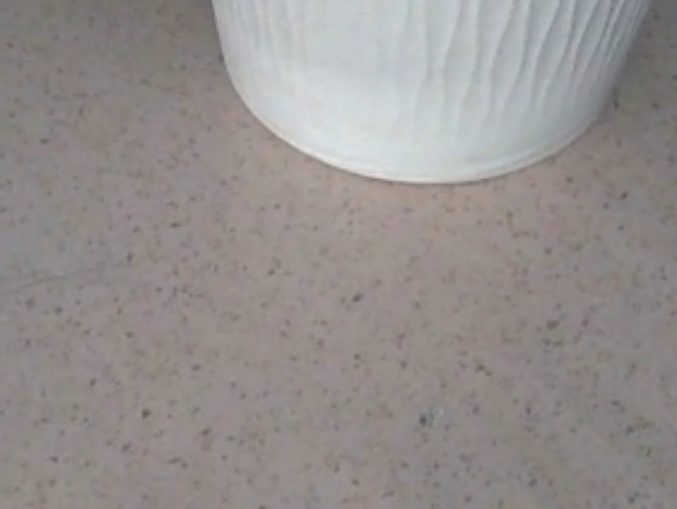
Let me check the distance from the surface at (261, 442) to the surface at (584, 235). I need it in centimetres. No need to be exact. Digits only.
18
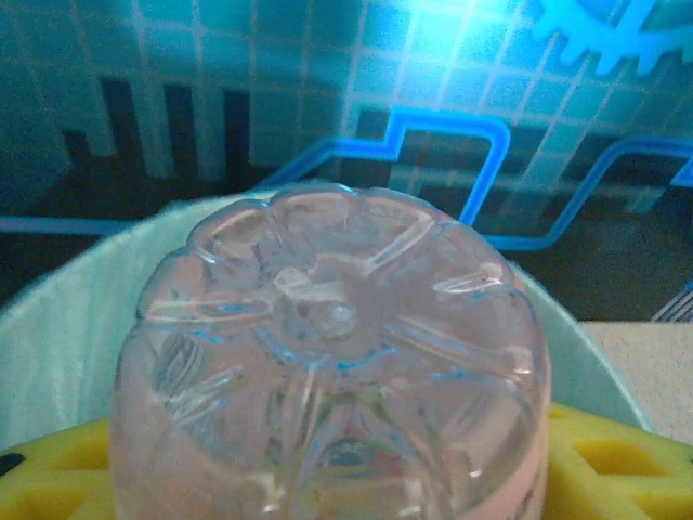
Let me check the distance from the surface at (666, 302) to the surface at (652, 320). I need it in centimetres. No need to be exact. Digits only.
4
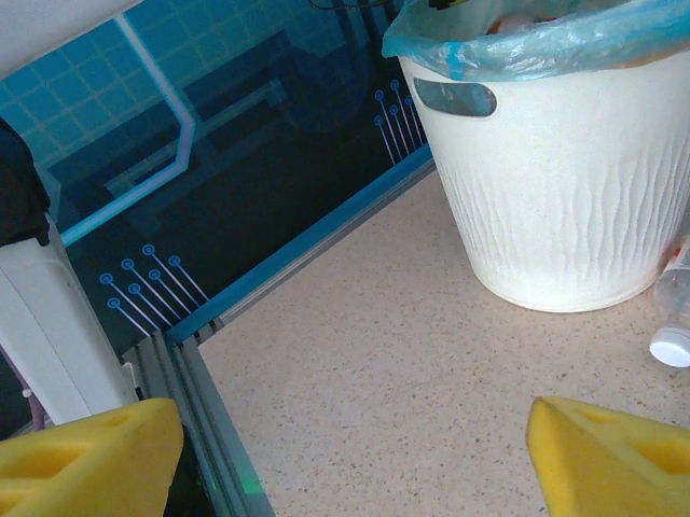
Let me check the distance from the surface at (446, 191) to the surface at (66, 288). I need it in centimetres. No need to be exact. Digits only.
35
